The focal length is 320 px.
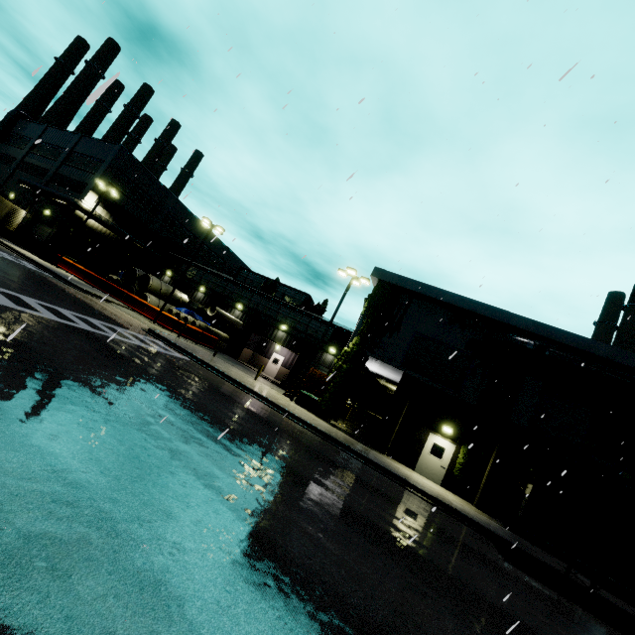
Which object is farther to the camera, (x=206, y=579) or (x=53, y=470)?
(x=53, y=470)

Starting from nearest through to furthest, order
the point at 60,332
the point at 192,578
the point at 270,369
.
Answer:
1. the point at 192,578
2. the point at 60,332
3. the point at 270,369

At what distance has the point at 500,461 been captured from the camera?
16.9 meters

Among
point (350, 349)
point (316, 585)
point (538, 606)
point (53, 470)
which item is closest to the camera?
point (53, 470)

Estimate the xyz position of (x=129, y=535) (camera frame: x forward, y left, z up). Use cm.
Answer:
(357, 211, -245)

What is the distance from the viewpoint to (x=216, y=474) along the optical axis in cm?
608

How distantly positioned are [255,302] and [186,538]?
3253 centimetres

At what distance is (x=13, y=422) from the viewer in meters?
4.50

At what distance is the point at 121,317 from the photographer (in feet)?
69.5

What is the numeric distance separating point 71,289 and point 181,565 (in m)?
25.5

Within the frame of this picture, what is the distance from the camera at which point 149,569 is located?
129 inches

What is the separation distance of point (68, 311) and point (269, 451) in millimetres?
11959

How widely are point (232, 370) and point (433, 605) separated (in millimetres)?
17861

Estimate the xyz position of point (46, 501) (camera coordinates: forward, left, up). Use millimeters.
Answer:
(3443, 2943, -1996)

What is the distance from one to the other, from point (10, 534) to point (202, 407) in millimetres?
7361

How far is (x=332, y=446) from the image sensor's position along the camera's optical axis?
14641mm

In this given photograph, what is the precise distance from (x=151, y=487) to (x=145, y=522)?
81cm

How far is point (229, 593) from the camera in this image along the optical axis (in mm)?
3482

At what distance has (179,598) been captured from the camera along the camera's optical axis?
3111 mm

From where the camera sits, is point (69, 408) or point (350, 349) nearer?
point (69, 408)

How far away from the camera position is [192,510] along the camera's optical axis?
4.61m

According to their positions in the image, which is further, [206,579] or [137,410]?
[137,410]

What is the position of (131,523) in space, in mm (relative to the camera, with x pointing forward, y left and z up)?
(3760, 2203, -2438)
